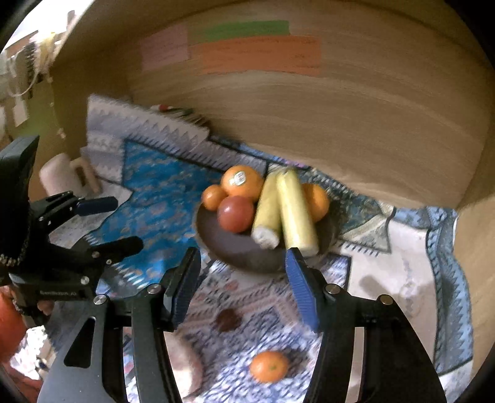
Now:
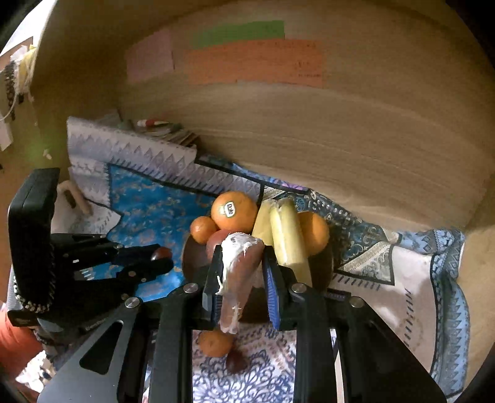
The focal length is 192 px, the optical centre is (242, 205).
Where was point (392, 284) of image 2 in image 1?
[389, 253]
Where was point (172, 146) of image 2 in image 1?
[187, 125]
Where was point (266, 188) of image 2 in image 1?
[271, 165]
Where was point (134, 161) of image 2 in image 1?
[151, 137]
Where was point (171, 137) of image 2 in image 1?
[184, 118]
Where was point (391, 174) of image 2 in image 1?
[383, 152]
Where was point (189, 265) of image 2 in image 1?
[201, 228]
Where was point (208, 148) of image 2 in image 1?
[218, 130]
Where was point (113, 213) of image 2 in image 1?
[124, 190]
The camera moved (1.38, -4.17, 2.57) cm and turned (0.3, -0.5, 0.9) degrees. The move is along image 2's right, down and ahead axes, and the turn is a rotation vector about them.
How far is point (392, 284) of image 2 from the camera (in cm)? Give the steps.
Same point in image 1: (389, 253)
Lens distortion: too large to triangulate
Depth by eye ≈ 19.1 cm
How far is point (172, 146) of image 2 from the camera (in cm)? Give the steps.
Same point in image 1: (187, 125)
Lens distortion: too large to triangulate
Depth by eye ≈ 26.1 cm
